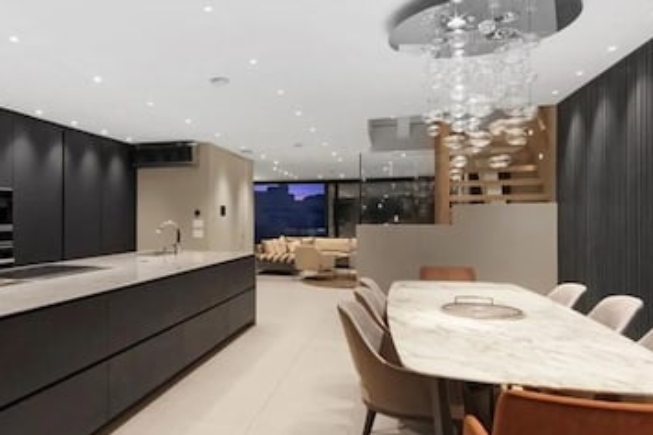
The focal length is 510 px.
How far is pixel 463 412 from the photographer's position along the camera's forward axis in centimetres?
278

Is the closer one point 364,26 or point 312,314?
point 364,26

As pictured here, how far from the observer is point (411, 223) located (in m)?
8.19

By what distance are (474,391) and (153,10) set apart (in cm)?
329

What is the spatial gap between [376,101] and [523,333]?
14.5ft

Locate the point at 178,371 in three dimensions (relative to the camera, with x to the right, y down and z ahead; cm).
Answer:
(-132, 136, 431)

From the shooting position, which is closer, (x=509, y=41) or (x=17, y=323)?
(x=17, y=323)

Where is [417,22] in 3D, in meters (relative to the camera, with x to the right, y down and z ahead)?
(0.62, -1.40, 3.81)

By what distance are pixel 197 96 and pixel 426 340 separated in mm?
4422

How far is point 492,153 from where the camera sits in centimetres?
826

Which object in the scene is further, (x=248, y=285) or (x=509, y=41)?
(x=248, y=285)

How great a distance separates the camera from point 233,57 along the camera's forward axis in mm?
4672

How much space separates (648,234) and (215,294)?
3.91m

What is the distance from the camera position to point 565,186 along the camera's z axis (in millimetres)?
7075

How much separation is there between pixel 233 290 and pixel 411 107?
11.7 feet

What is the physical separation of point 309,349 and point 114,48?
3.67 m

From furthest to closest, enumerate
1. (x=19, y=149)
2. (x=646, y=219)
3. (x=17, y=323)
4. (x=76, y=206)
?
(x=76, y=206)
(x=19, y=149)
(x=646, y=219)
(x=17, y=323)

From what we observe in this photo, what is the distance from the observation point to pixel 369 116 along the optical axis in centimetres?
780

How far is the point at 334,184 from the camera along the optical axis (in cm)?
1830

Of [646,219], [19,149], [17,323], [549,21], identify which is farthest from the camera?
[19,149]

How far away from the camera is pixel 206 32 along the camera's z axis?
3.98m

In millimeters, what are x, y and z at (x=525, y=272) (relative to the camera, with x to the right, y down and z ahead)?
(2610, 745, 7440)

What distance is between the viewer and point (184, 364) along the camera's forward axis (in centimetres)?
433
